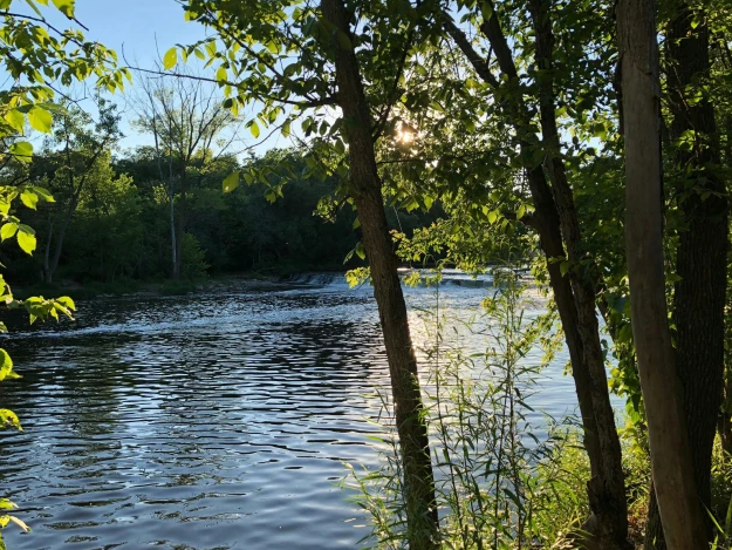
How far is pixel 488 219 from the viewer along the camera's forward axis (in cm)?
506

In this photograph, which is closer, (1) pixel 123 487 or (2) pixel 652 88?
(2) pixel 652 88

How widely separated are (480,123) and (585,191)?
0.87 metres

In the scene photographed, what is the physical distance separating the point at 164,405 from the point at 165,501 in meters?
5.43

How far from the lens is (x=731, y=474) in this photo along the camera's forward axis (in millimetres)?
6489

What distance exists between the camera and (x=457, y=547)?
149 inches

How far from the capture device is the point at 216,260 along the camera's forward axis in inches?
2508

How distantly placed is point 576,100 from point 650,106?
227 centimetres

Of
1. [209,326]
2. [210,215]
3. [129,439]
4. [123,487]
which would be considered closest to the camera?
[123,487]

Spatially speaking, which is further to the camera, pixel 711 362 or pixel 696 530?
pixel 711 362

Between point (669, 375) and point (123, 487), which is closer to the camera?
point (669, 375)

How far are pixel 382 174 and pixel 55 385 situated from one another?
42.7 feet

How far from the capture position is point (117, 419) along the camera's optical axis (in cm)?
1231

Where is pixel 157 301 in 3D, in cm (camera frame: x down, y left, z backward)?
(149, 1154, -3841)

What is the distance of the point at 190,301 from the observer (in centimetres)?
3797

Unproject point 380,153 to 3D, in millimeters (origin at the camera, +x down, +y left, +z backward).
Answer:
(-855, -98, -4892)

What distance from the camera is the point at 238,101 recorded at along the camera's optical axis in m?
4.31

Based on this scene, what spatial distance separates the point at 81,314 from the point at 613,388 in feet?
96.2

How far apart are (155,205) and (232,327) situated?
113 ft

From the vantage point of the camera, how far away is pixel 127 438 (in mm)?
11069

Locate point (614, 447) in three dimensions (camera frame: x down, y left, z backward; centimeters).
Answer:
(116, -167, -471)

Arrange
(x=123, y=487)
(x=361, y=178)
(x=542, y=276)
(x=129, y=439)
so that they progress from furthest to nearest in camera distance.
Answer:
(x=129, y=439)
(x=123, y=487)
(x=542, y=276)
(x=361, y=178)

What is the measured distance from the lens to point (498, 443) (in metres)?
4.40
